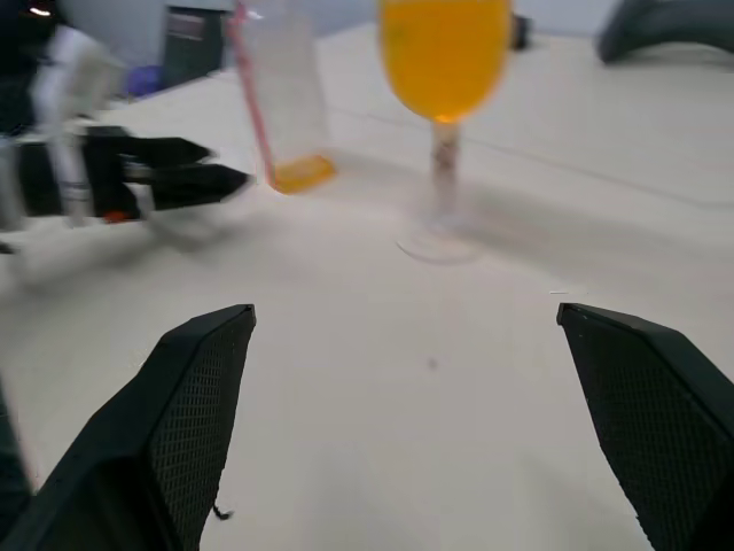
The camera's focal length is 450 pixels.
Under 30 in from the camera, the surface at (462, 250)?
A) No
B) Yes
B
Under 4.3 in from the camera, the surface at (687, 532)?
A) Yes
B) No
A
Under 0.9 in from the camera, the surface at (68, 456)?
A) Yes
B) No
B
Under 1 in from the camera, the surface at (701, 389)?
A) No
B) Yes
A
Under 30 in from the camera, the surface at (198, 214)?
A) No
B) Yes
B
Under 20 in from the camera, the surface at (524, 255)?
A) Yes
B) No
A
